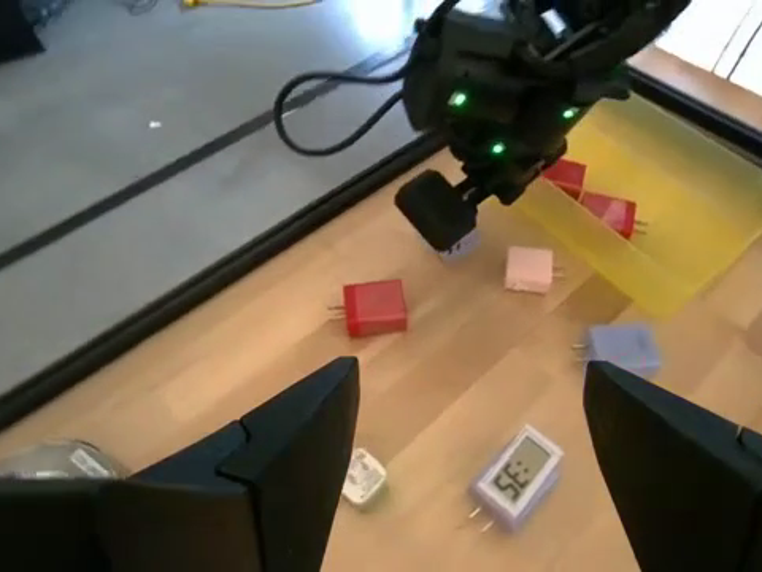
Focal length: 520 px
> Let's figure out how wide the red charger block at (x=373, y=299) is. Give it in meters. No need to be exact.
I'd say 0.05 meters.
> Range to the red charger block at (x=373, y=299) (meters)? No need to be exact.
About 0.47 meters from the camera.
